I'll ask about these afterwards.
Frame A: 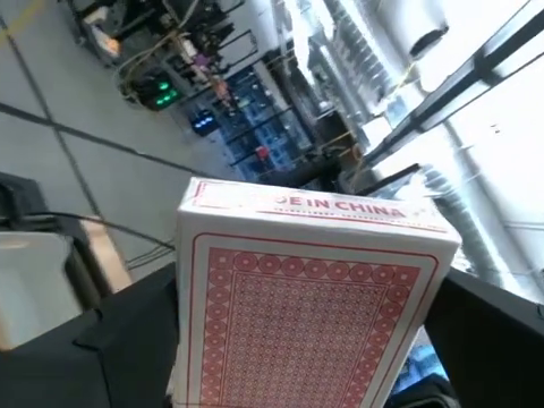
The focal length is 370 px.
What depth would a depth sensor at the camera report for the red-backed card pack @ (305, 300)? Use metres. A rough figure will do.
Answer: 0.1 m.
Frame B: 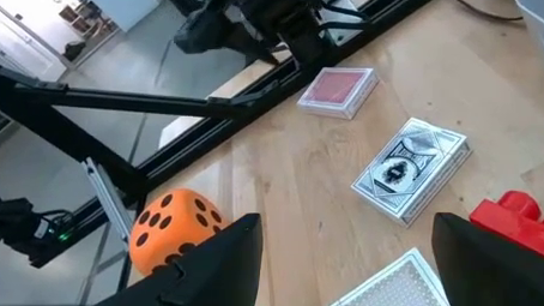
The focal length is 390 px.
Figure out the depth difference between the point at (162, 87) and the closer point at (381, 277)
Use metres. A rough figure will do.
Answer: 3.4 m.
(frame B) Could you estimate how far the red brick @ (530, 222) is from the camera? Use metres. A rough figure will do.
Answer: 0.2 m.
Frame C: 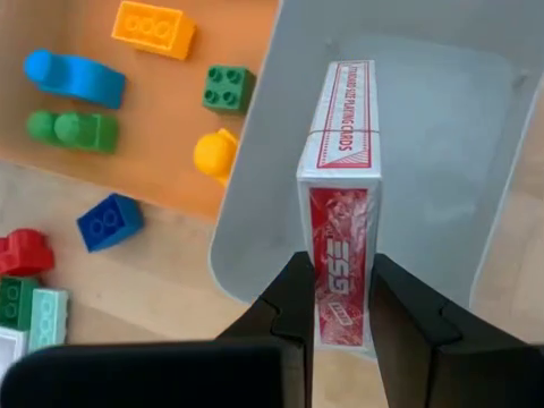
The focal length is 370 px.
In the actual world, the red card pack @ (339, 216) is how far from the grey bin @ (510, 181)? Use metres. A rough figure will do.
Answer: 0.2 m.
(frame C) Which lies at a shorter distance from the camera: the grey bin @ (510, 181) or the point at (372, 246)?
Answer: The point at (372, 246).
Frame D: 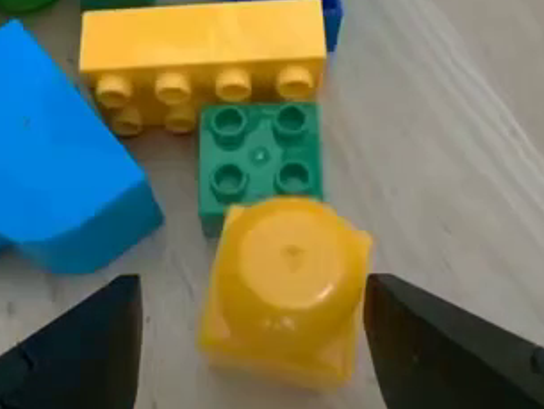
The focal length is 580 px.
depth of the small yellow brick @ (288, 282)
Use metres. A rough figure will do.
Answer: 0.1 m.
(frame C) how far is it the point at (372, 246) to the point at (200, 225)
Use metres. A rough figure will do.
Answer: 0.2 m.
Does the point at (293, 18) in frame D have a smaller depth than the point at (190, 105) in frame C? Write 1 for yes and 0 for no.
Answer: 1
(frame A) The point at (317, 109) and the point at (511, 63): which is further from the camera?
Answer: The point at (317, 109).
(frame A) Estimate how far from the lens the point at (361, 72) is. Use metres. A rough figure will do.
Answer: 4.9 m.
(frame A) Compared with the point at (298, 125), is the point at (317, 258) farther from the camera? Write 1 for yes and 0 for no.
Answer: 0
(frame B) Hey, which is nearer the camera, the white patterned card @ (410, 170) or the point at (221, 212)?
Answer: The white patterned card @ (410, 170).
